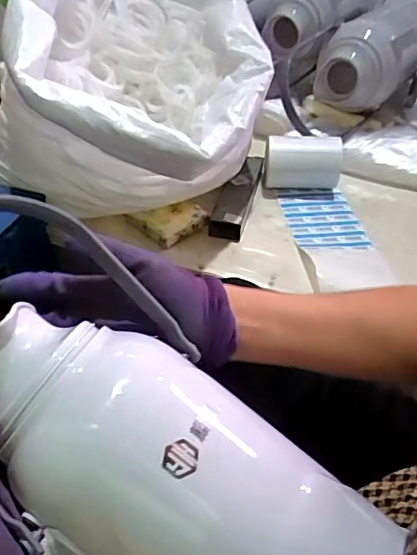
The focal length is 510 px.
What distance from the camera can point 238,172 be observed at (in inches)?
31.37

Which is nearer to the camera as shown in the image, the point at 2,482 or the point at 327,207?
the point at 2,482

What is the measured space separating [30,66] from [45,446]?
1.470 ft

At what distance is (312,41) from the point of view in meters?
0.894

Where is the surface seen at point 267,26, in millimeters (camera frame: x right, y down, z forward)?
(104, -444, 941)

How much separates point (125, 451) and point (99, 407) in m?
0.033

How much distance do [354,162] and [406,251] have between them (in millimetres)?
201

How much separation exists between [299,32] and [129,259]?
0.706 metres

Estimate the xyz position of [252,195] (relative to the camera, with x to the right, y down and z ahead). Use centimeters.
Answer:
(6.7, -12.5, 79.6)

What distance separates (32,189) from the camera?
69.7 cm

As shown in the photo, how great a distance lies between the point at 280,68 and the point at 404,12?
0.790 feet

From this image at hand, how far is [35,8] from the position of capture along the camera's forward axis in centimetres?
61.8

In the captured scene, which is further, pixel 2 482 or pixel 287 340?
pixel 287 340

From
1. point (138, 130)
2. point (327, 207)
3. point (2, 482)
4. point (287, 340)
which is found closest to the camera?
point (2, 482)

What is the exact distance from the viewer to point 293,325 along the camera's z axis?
419 millimetres

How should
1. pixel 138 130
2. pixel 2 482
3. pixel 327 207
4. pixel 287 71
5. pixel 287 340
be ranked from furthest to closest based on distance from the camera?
pixel 287 71 > pixel 327 207 > pixel 138 130 > pixel 287 340 > pixel 2 482

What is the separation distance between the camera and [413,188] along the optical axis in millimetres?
845

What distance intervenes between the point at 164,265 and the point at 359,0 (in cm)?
82.2

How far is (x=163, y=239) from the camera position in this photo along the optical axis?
0.709 m

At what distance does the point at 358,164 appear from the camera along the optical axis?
2.790 ft

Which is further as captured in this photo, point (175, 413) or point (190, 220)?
point (190, 220)

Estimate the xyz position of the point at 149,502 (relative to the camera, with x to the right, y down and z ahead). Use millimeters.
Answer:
(-38, 145, 315)

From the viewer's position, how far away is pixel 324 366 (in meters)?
0.434
